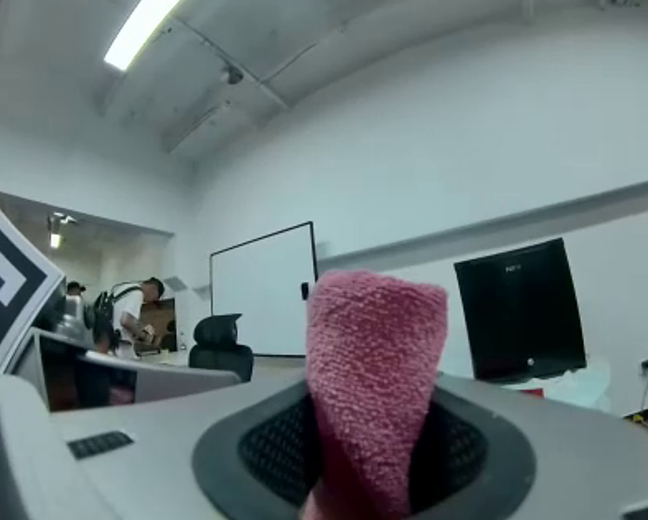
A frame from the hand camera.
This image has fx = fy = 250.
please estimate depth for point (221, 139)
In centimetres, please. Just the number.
263.5

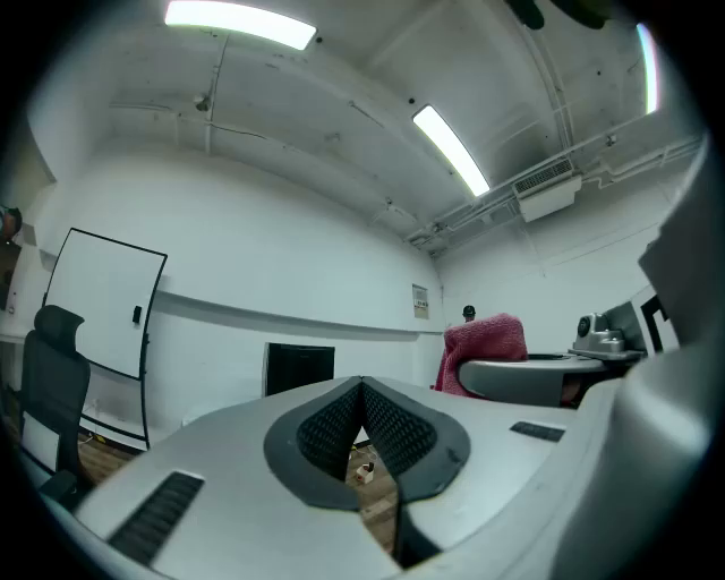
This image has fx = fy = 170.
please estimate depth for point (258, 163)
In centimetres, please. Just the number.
146.3

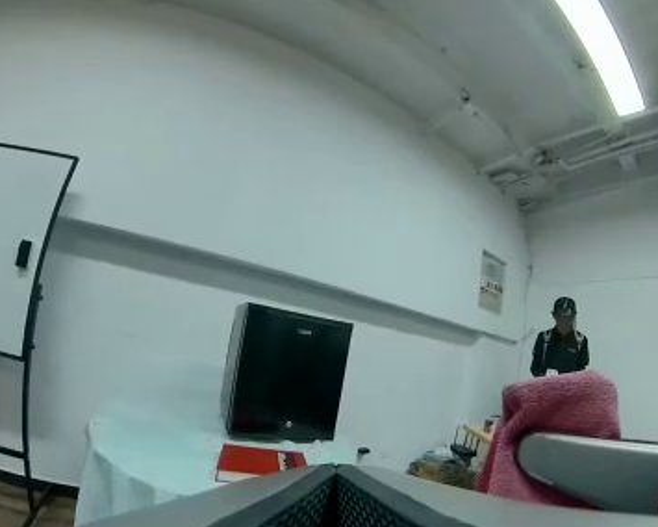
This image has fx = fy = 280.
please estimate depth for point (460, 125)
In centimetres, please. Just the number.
208.9

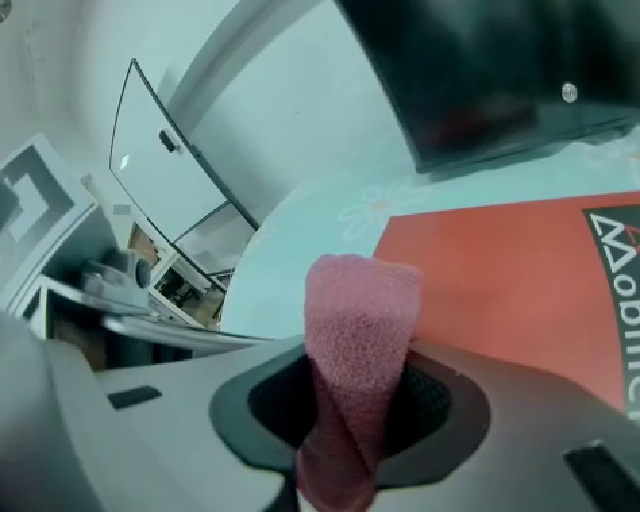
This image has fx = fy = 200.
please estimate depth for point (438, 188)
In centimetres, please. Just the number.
23.0

